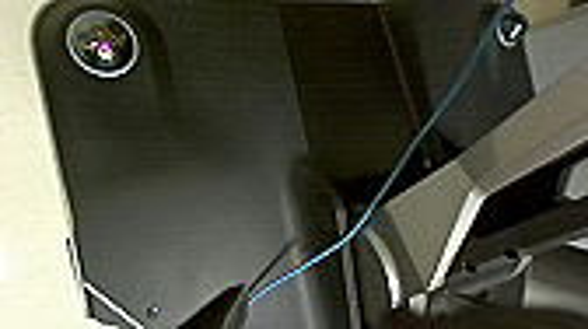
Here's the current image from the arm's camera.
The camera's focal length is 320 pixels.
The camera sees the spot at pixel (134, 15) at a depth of 28.4 cm.
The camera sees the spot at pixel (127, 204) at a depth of 27.3 cm.
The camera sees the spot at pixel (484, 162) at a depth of 20.5 cm.
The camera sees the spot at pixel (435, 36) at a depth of 43.3 cm.
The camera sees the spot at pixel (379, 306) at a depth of 28.0 cm.
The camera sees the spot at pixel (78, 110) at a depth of 26.5 cm.
